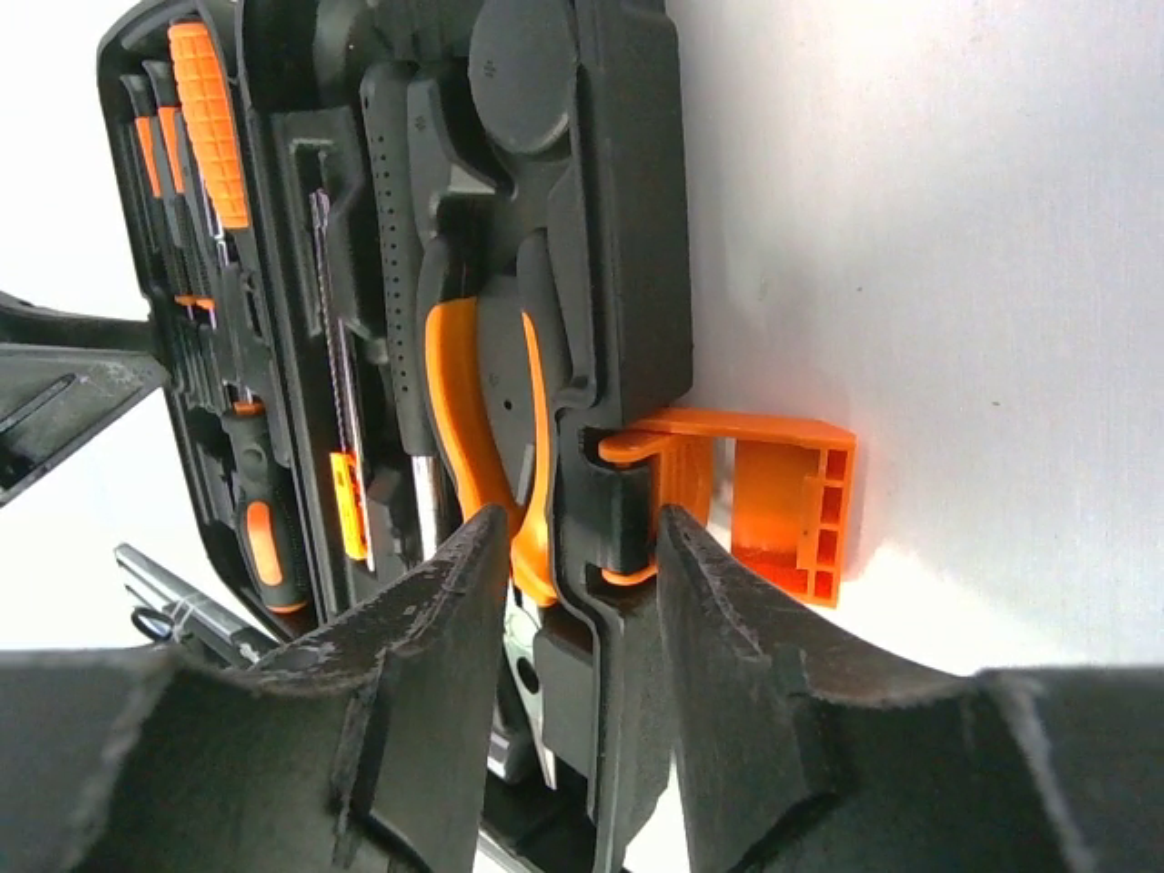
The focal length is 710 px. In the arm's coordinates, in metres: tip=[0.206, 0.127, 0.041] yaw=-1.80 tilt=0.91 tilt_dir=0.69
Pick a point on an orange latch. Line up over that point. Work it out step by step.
Orange latch: pixel (793, 462)
Where the gripper would land: (579, 516)
Gap right in the image: about 0.032 m
Gap up in the image: about 0.014 m
Image right, in the arm's axes = (cos(yaw), sin(yaw)) = (cos(-1.80), sin(-1.80)) = (-0.227, -0.974)
Image up, in the arm's axes = (-sin(yaw), cos(yaw)) = (0.974, -0.227)
Move = gap right * image right + gap up * image up = 0.032 * (-0.227, -0.974) + 0.014 * (0.974, -0.227) = (0.006, -0.034) m
New position = tip + move = (0.206, 0.127) + (0.006, -0.034) = (0.212, 0.093) m
Length of the move = sqrt(0.006^2 + (-0.034)^2) = 0.035 m
Lined up already (within 0.02 m)? 0.035 >= 0.02, so no
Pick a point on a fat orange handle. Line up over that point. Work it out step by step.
Fat orange handle: pixel (200, 77)
Where the gripper would land: (579, 516)
Gap right in the image: about -0.168 m
Gap up in the image: about 0.092 m
Image right, in the arm's axes = (cos(yaw), sin(yaw)) = (cos(-1.80), sin(-1.80)) = (-0.227, -0.974)
Image up, in the arm's axes = (-sin(yaw), cos(yaw)) = (0.974, -0.227)
Move = gap right * image right + gap up * image up = -0.168 * (-0.227, -0.974) + 0.092 * (0.974, -0.227) = (0.128, 0.143) m
New position = tip + move = (0.206, 0.127) + (0.128, 0.143) = (0.334, 0.270) m
Length of the move = sqrt(0.128^2 + 0.143^2) = 0.192 m
Lined up already (within 0.02 m)? 0.192 >= 0.02, so no
